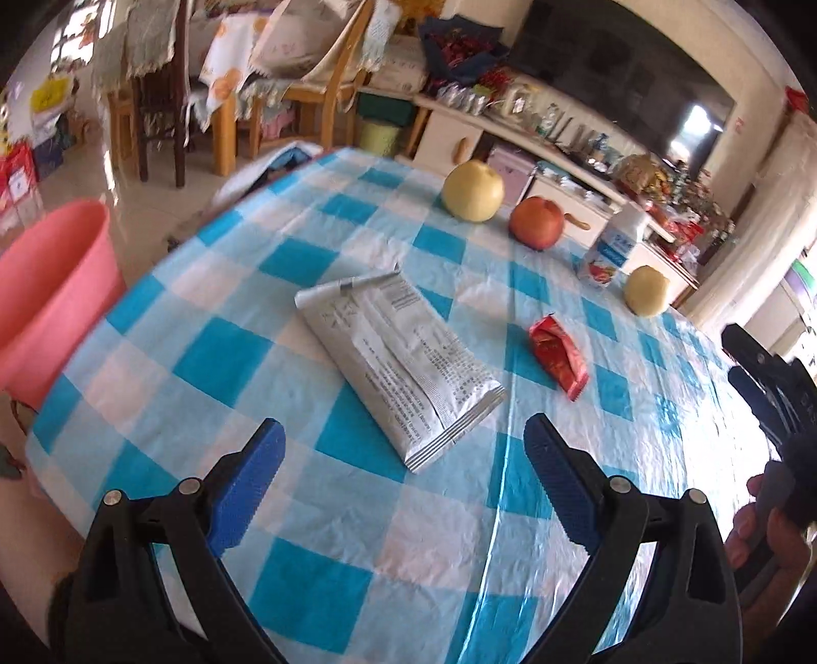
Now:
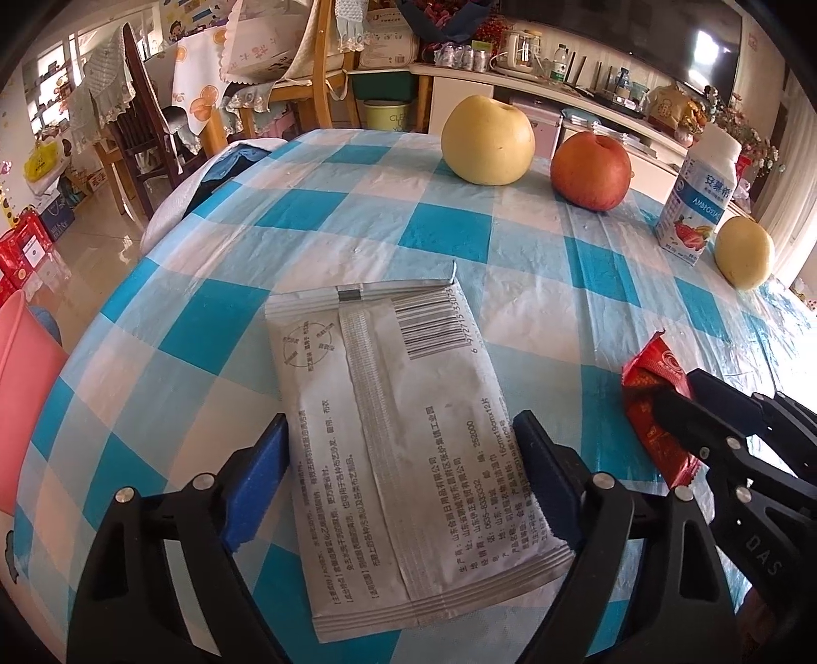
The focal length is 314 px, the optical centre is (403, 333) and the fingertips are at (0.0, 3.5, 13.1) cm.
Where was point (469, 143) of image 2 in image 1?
[461, 192]
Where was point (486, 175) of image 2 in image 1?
[468, 214]
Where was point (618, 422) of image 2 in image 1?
[527, 354]
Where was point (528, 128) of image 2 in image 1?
[501, 189]
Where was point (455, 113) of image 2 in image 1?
[456, 171]
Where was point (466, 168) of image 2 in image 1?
[455, 207]
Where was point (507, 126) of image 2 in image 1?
[488, 186]
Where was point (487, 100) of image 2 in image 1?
[479, 165]
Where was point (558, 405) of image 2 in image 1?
[492, 336]
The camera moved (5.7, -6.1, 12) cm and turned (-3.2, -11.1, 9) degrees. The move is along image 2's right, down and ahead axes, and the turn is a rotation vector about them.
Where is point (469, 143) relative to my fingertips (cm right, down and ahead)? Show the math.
Match in image 1: (461, 192)
Lens distortion: too large to triangulate
Estimated depth ≈ 20.3 cm
Right of the camera ≈ 5.0 cm
Down from the camera ≈ -14.5 cm
Offset = (right, down, depth) - fingertips = (5.0, -14.5, 20.3) - (0.0, 3.5, 13.1) = (5.0, -18.0, 7.2) cm
Would closing now pinch that exact spot? no
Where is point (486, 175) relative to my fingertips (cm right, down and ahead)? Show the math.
Match in image 1: (468, 214)
Lens distortion: too large to triangulate
Estimated depth ≈ 22.3 cm
Right of the camera ≈ 6.7 cm
Down from the camera ≈ -12.7 cm
Offset = (right, down, depth) - fingertips = (6.7, -12.7, 22.3) - (0.0, 3.5, 13.1) = (6.7, -16.2, 9.2) cm
Would closing now pinch that exact spot? no
